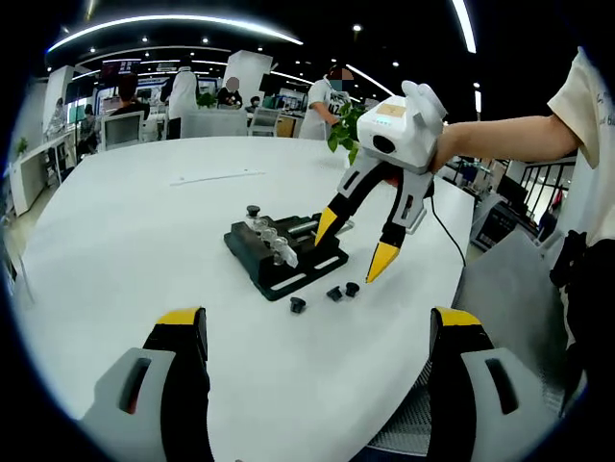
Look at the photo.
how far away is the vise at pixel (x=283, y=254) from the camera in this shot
0.234 m
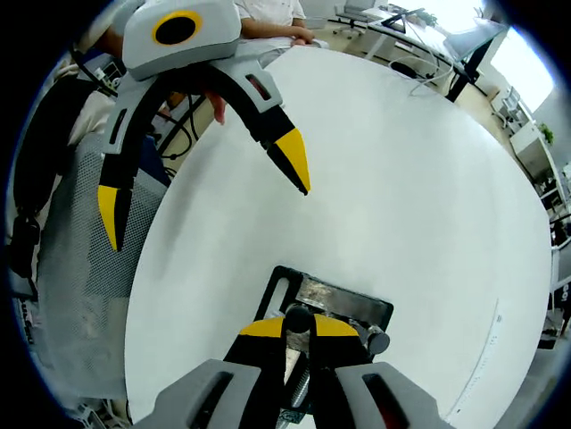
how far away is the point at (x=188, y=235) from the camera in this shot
0.203 m
